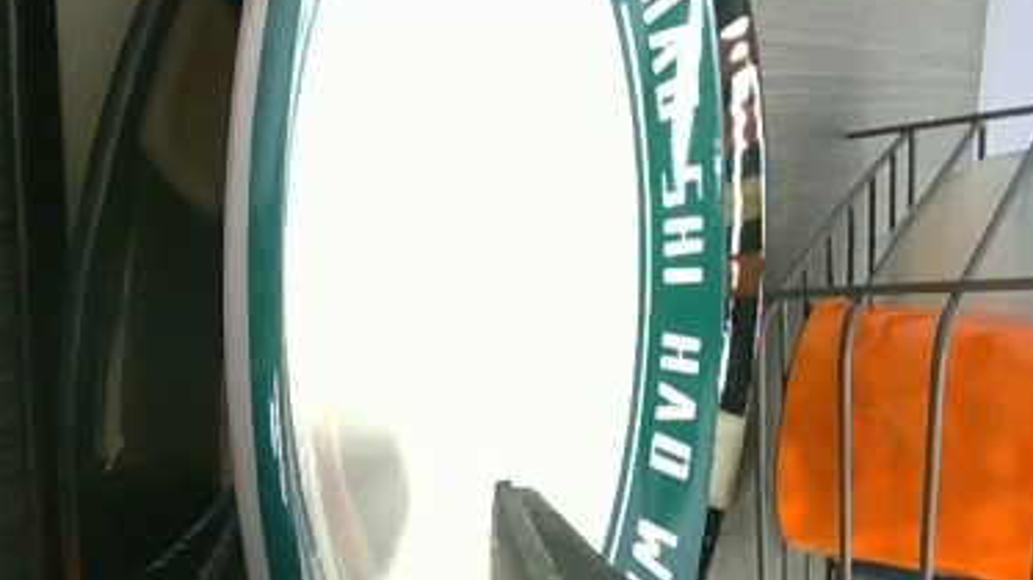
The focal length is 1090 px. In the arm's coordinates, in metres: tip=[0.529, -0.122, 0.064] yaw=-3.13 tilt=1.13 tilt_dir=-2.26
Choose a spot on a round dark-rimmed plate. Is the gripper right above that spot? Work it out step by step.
Round dark-rimmed plate: at (481, 247)
Spot straight below the gripper: (330, 487)
Gap right in the image ≈ 0.046 m
Gap up in the image ≈ 0.034 m
Image right, in the arm's axes = (cos(yaw), sin(yaw)) = (cos(-3.13), sin(-3.13)) = (-1.000, -0.012)
Image up, in the arm's axes = (-sin(yaw), cos(yaw)) = (0.012, -1.000)
Move = gap right * image right + gap up * image up = 0.046 * (-1.000, -0.012) + 0.034 * (0.012, -1.000) = (-0.046, -0.035) m
Target = tip + move = (0.529, -0.122) + (-0.046, -0.035) = (0.483, -0.157) m
Length of the move = sqrt((-0.046)^2 + (-0.035)^2) = 0.058 m
Lined up (within 0.02 m)? 0.058 >= 0.02, so no
